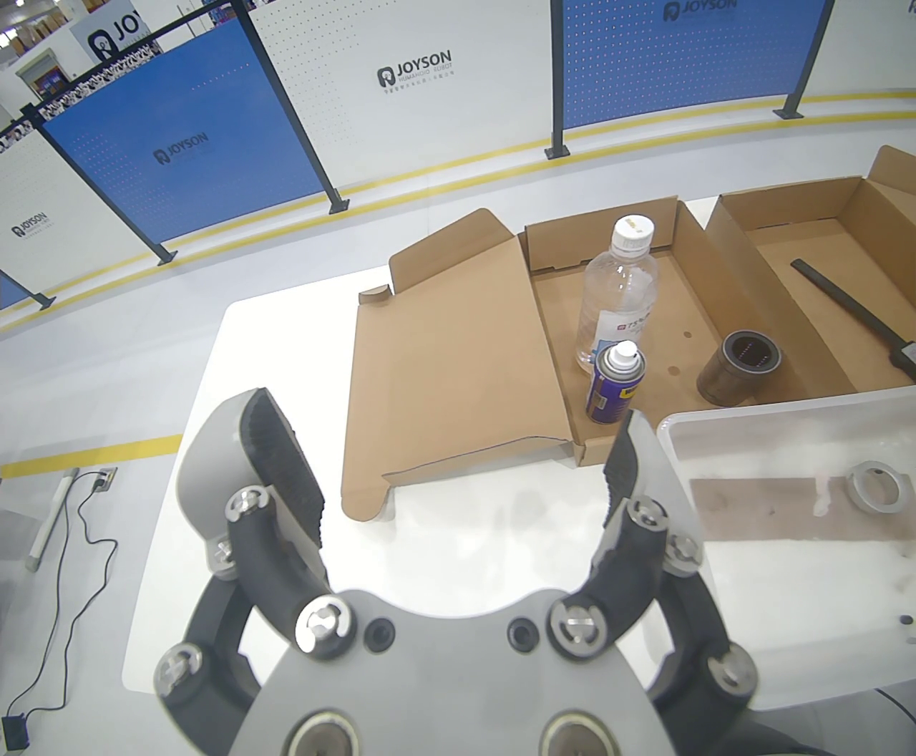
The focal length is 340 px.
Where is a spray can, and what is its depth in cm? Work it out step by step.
Position in the image: (615, 379)
Edges: (592, 378), (636, 387)
Apparent size = √((636 - 592)² + (387 - 378)²) = 45 px
Actual size ≈ 3.9 cm
Depth = focal length · actual size / apparent size = 340 · 3.9 / 45 = 29.5 cm
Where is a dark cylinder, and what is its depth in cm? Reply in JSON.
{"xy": [740, 364], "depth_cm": 30.9}
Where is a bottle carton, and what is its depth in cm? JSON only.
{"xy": [543, 243], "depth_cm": 47.6}
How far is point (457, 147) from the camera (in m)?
2.121
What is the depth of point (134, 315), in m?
2.255
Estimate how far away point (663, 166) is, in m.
1.815
